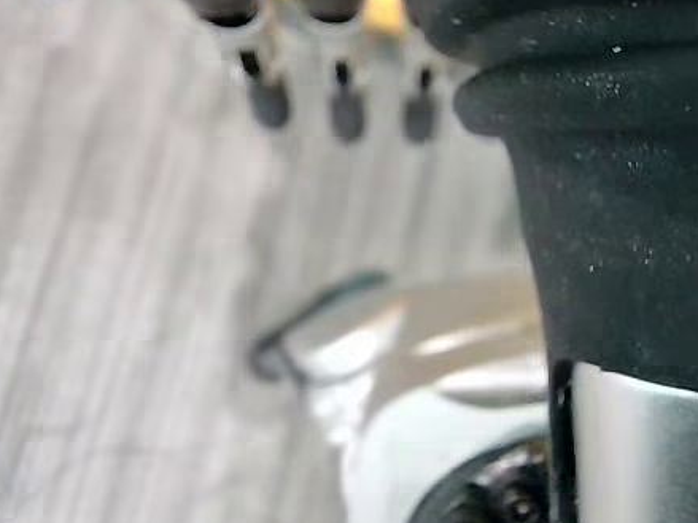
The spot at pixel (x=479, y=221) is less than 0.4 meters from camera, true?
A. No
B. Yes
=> A
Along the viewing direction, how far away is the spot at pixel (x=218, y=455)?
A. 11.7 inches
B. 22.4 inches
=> B
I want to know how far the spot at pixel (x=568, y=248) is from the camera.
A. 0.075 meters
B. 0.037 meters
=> A
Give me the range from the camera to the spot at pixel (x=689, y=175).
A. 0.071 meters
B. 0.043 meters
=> A
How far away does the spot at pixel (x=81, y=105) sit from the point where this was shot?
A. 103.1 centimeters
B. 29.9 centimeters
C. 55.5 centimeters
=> C
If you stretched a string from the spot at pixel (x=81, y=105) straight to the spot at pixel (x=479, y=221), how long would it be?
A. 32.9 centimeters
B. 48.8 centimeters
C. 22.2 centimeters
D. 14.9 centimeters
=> B
